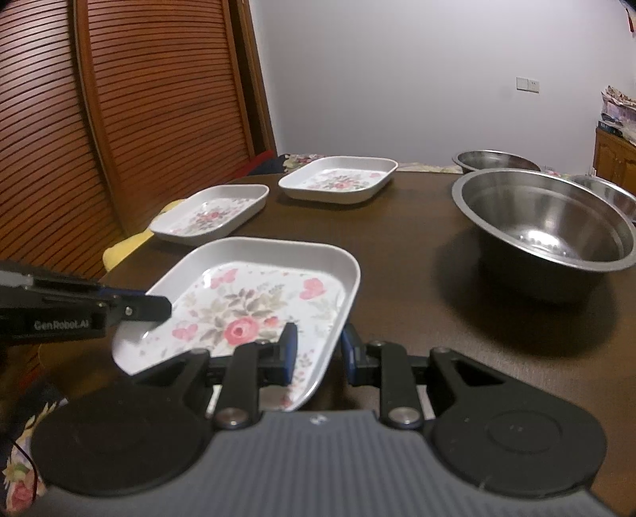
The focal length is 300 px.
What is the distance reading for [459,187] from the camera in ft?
0.70

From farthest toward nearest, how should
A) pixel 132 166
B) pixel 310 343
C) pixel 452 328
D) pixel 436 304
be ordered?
pixel 132 166
pixel 436 304
pixel 452 328
pixel 310 343

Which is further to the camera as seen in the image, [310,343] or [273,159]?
[273,159]

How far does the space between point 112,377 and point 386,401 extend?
20.9 centimetres

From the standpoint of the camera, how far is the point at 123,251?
0.47 m

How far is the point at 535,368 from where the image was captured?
134mm

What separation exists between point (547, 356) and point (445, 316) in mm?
79

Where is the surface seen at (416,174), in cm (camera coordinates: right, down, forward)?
(14.3, -13.1, 41.3)

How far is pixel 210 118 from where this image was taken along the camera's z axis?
100.1 cm

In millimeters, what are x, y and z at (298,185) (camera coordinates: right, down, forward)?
(-35, -116, 436)

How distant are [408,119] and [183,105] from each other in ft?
4.99

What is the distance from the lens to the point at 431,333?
0.18m

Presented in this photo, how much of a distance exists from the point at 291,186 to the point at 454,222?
24.0cm

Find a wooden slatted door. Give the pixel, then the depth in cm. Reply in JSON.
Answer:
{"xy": [119, 119], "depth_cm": 64.4}

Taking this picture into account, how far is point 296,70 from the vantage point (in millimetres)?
1885

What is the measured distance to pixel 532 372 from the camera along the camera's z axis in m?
0.13

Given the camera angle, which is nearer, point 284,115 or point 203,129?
point 203,129

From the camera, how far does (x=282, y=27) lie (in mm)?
1694
